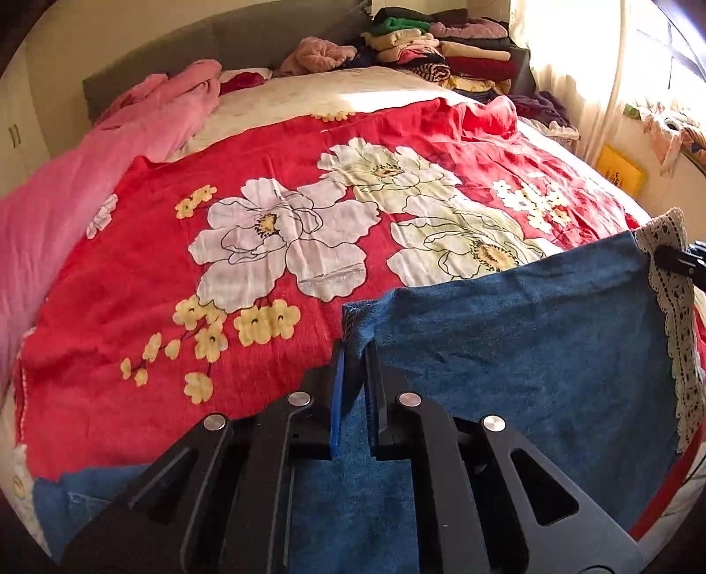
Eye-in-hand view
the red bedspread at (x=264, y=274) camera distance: 0.190 meters
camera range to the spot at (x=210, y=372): 0.147 meters
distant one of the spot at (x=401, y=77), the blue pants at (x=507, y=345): The spot at (x=401, y=77)
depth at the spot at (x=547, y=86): 1.048 meters
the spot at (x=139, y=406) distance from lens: 0.130 meters
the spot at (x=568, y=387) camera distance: 0.109 meters
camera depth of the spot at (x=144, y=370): 0.147 meters
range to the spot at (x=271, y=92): 0.844 meters
